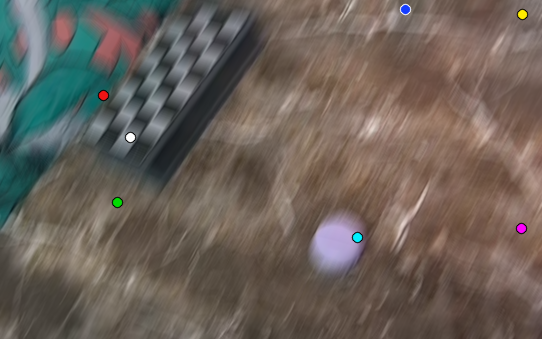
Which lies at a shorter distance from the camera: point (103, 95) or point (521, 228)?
Point (521, 228)

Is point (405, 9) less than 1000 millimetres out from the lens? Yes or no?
Yes

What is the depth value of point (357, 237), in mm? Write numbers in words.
Four hundred seven millimetres

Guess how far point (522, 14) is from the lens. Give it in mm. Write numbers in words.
Five hundred eighteen millimetres

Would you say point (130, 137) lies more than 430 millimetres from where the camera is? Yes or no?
Yes

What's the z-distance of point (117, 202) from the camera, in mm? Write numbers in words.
Five hundred sixty millimetres

